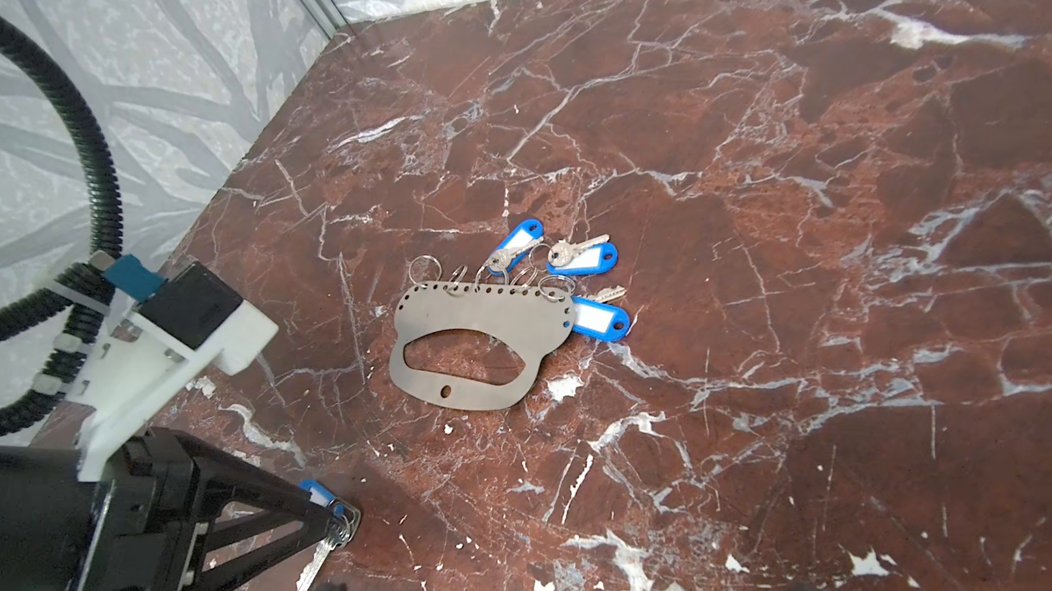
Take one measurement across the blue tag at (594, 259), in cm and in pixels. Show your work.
Physical span ≈ 4.3 cm
Edge pixels: (554, 274), (618, 252)
Span in pixels = √((618 − 554)² + (274 − 252)²) = 68 px
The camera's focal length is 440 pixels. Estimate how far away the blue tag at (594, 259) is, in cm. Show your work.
Depth = focal length × physical span ÷ span in pixels = 440 × 4.3 ÷ 68 = 27.8 cm
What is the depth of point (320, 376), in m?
0.34
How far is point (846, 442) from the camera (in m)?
0.19
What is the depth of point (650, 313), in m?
0.26
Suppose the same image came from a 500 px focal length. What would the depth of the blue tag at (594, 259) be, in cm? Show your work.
Depth = focal length × physical span ÷ span in pixels = 500 × 4.3 ÷ 68 = 31.6 cm
